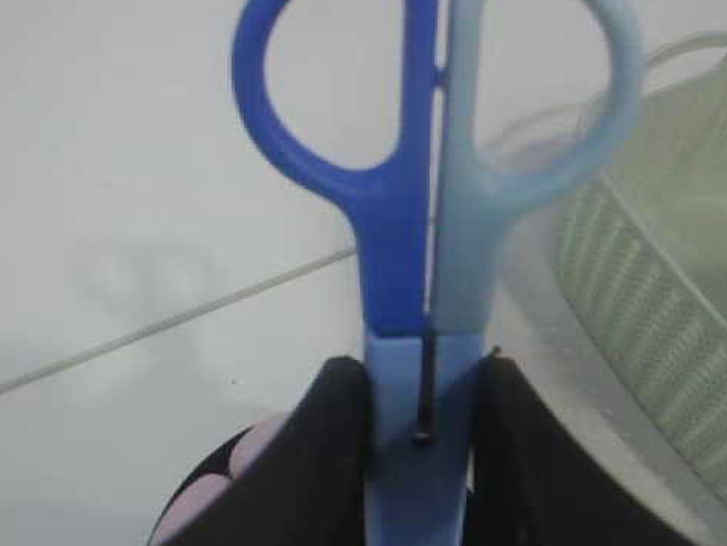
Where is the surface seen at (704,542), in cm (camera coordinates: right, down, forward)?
(12.9, 10.1, 28.8)

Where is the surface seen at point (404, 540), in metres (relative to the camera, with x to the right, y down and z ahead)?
(0.007, 0.044, 0.128)

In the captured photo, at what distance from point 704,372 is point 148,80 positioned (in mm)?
305

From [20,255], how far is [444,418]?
0.273 metres

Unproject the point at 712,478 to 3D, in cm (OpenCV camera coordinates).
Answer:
(13.2, 7.7, 28.5)

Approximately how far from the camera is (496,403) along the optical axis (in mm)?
101

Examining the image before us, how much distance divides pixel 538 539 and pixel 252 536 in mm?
27

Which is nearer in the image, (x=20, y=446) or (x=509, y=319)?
(x=20, y=446)

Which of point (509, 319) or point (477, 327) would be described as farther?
point (509, 319)

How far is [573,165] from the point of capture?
0.336 ft

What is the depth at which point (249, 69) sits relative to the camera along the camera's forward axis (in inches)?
3.70

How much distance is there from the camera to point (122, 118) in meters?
0.383

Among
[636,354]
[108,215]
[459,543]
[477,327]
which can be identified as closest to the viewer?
[477,327]

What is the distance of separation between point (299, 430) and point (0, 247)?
0.932 ft

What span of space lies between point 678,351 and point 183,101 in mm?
270

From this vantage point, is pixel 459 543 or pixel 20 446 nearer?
pixel 459 543

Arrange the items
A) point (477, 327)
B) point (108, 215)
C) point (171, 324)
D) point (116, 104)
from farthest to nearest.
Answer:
point (116, 104) > point (108, 215) > point (171, 324) > point (477, 327)

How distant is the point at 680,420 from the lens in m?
0.282

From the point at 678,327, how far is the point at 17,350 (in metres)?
0.251

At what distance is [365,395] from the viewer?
0.110 meters

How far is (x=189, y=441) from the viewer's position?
0.295 meters

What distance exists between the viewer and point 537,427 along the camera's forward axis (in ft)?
0.310

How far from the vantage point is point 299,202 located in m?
0.362
